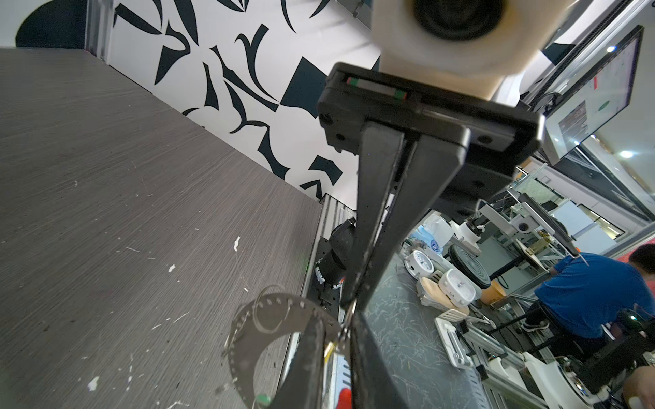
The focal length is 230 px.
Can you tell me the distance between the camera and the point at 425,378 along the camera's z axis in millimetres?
471

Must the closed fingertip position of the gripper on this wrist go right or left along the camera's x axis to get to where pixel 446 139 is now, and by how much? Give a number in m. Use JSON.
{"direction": "right", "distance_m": 0.046}

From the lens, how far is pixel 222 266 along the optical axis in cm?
39.0

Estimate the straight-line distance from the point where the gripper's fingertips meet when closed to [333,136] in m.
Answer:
0.097

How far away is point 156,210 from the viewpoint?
1.283 feet

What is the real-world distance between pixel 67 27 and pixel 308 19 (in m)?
0.575

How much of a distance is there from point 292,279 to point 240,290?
0.107 metres

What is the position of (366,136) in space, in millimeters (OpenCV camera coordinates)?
(13, -24, 101)

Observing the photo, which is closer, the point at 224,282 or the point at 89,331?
the point at 89,331

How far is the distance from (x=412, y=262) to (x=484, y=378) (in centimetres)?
30.4

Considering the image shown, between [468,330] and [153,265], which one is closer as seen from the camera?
[153,265]

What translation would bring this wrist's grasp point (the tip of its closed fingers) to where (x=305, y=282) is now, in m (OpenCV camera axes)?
(-0.062, 0.115, 0.376)

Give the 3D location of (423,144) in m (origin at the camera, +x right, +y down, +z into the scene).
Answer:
(0.036, -0.020, 0.095)

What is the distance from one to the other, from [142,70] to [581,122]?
1159 mm

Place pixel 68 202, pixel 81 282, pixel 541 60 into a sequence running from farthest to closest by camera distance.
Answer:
pixel 541 60 > pixel 68 202 > pixel 81 282

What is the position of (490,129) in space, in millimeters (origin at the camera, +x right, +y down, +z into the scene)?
(67, -27, 100)

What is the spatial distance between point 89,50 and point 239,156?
460 mm

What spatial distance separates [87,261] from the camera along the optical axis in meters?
0.292

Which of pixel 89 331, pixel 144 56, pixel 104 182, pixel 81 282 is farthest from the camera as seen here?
pixel 144 56

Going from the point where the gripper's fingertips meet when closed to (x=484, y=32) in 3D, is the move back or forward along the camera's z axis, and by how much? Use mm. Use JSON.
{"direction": "back", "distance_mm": 47}

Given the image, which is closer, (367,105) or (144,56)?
(367,105)

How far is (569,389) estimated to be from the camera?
1.948 feet

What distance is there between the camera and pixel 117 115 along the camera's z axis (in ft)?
1.603

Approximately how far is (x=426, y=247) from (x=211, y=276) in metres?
0.656

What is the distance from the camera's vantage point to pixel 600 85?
47.0cm

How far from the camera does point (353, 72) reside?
0.367 ft

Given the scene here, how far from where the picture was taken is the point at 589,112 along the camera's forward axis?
1.756ft
